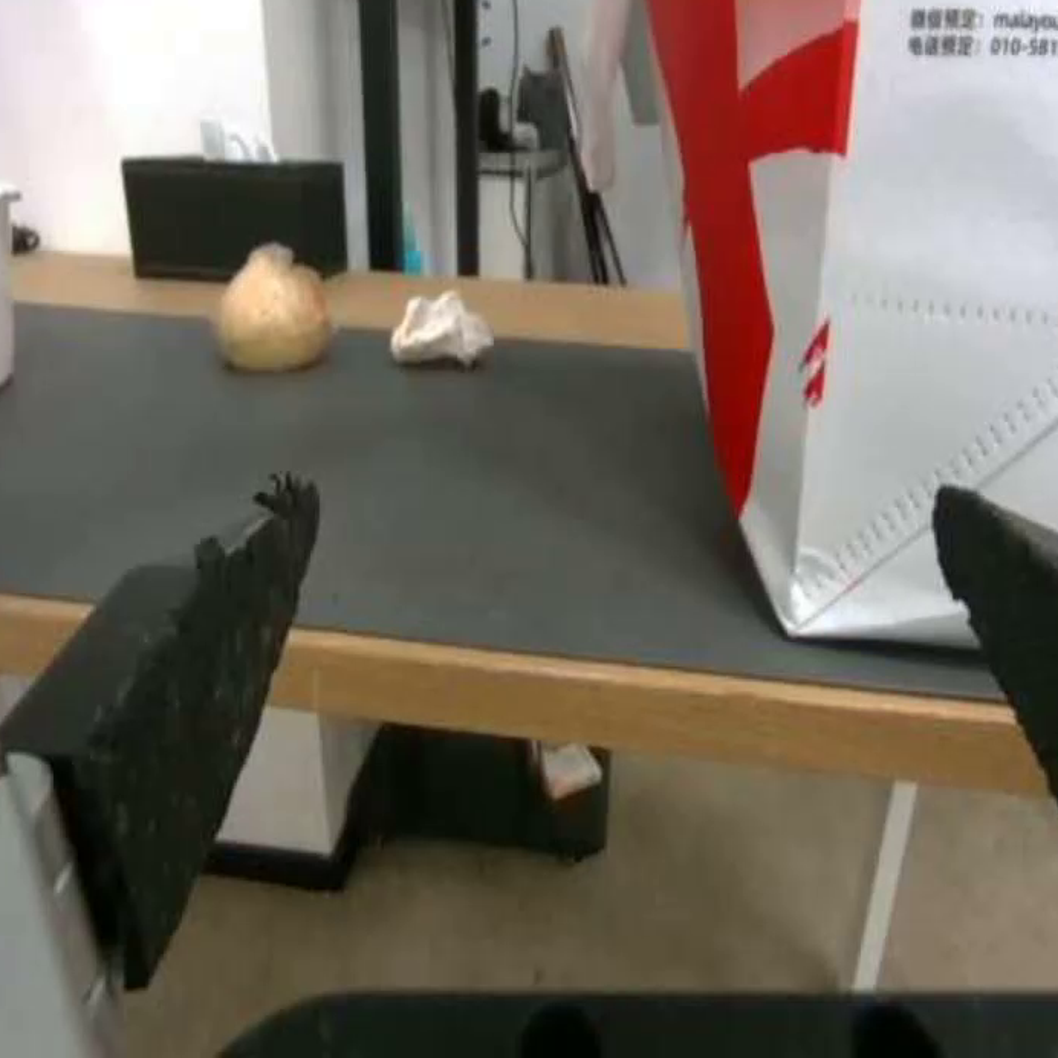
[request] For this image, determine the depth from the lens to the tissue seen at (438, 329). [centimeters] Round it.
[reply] About 55 centimeters
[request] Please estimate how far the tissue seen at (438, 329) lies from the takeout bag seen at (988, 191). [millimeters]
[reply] About 397 millimeters
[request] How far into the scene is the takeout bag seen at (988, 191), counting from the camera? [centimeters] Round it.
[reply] About 23 centimeters
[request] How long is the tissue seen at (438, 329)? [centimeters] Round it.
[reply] About 7 centimeters
